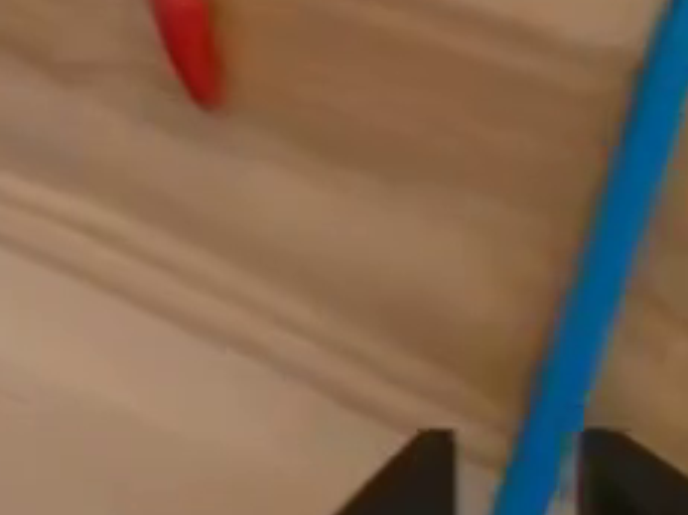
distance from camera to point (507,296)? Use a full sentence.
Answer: Seen from the camera, point (507,296) lies at a depth of 14.5 cm.
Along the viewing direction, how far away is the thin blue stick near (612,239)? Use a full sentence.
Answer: From the viewpoint of this photo, the thin blue stick near (612,239) is 14.0 cm away.
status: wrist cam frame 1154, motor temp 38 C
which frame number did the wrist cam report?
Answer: Frame 1154
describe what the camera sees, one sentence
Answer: A blurry close-up of a wood-grain surface with a long blue stick on the right, a red tapered tip at the top left, and dark gripper fingers at the bottom edge.
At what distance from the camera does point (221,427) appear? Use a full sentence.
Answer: Measured from the camera, point (221,427) is 15.5 cm away.
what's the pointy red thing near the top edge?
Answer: It's a red, tapered object with a rounded tip, only partly in view, and I can't tell exactly what it is.
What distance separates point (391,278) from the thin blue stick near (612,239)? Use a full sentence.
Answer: The vector from point (391,278) to the thin blue stick near (612,239) has a length of 3.4 cm.
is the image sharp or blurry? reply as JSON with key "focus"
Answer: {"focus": "blurry"}
